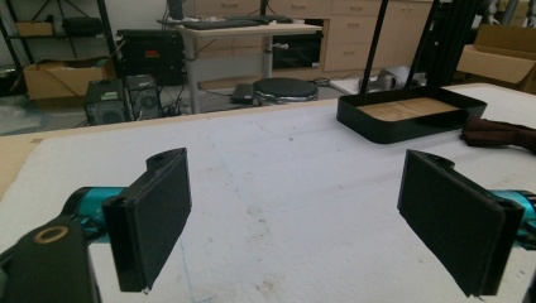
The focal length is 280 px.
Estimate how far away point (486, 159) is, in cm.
30.8
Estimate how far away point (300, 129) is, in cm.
36.5
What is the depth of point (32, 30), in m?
2.20
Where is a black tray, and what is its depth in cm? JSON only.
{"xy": [382, 131], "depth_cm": 32.6}
